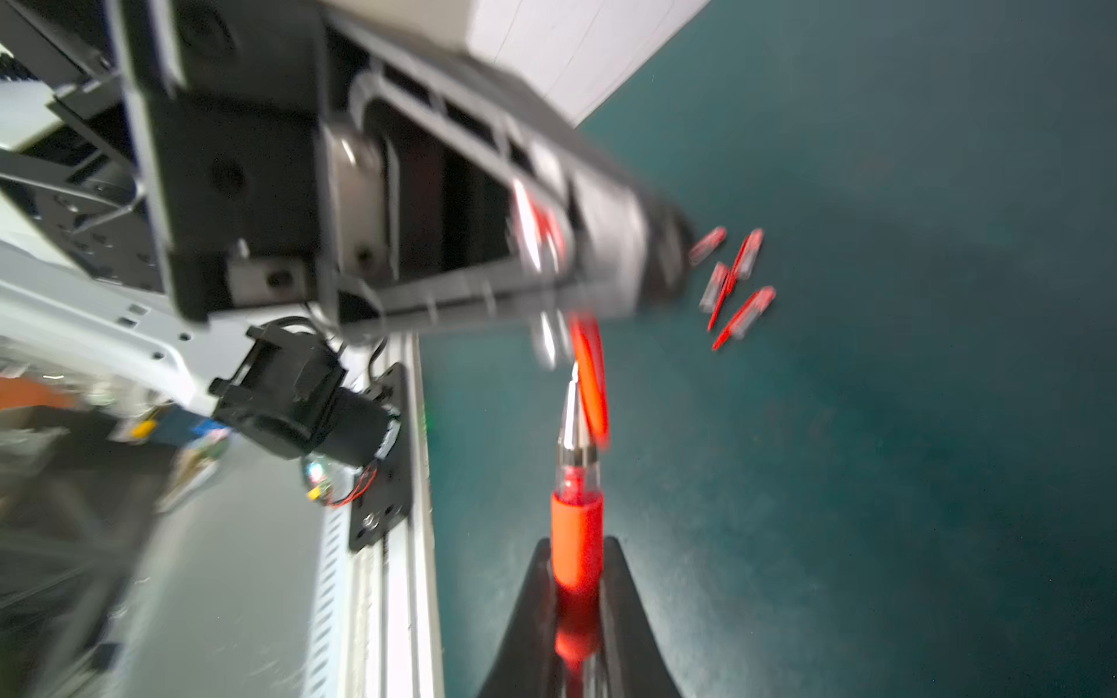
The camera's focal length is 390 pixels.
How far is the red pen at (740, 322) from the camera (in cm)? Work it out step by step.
Physical size ≈ 5.2 cm
Edges: (719, 348), (771, 286)
Size in pixels = √((771 - 719)² + (348 - 286)²) = 81 px
Depth = focal length · physical size / size in pixels = 390 · 5.2 / 81 = 25.0 cm
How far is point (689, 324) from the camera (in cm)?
28.5
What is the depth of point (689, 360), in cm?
27.0
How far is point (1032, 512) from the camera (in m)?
0.152
